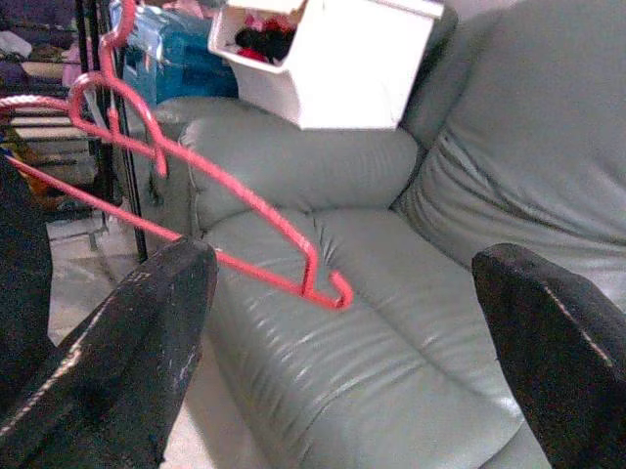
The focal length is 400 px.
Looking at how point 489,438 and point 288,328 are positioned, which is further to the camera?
point 288,328

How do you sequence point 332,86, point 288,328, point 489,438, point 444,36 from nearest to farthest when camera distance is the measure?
point 489,438 < point 288,328 < point 332,86 < point 444,36

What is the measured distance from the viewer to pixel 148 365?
0.067m

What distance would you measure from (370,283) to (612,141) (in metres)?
0.470

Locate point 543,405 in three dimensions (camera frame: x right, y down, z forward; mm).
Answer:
(43, 33, 74)

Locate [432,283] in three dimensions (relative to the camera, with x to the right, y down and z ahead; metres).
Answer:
(0.212, 0.097, 0.702)

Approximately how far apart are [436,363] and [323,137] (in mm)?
502

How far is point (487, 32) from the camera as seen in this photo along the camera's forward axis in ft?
2.874

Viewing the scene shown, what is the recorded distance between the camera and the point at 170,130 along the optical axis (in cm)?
80.3

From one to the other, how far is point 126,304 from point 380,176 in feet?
2.821

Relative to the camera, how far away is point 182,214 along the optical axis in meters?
0.793

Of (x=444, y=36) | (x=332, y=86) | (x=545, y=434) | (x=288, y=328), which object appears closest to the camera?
(x=545, y=434)

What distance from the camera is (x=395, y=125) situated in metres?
0.977

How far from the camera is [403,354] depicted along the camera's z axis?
541 millimetres

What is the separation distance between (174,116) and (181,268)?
816mm

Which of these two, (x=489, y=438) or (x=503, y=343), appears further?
(x=489, y=438)

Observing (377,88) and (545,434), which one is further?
(377,88)

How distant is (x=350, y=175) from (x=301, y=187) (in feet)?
0.411

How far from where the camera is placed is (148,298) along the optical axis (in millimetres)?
69

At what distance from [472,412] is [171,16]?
40.89 inches

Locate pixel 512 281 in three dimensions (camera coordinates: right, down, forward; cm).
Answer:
(4.2, 1.1, 8.3)

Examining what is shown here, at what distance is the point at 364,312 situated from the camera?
1.962 feet

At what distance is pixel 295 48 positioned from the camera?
71.6 centimetres
